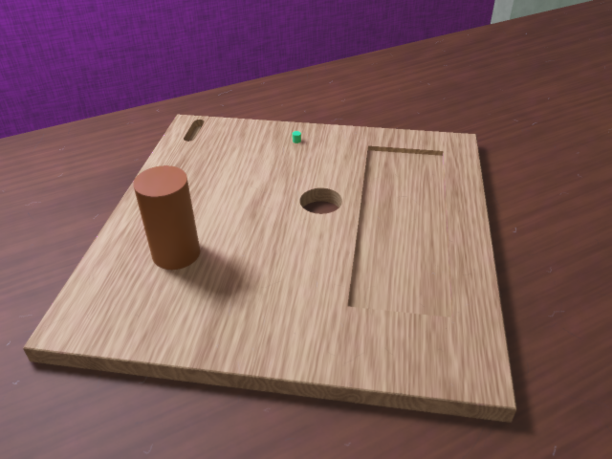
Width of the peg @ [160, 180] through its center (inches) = 1.0
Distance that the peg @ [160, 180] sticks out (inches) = 1.9
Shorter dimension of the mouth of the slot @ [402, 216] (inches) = 1.9
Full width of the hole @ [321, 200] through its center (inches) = 1.0
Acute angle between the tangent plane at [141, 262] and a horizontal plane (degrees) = 0
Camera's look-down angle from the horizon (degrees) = 40
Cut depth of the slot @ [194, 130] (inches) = 0.2
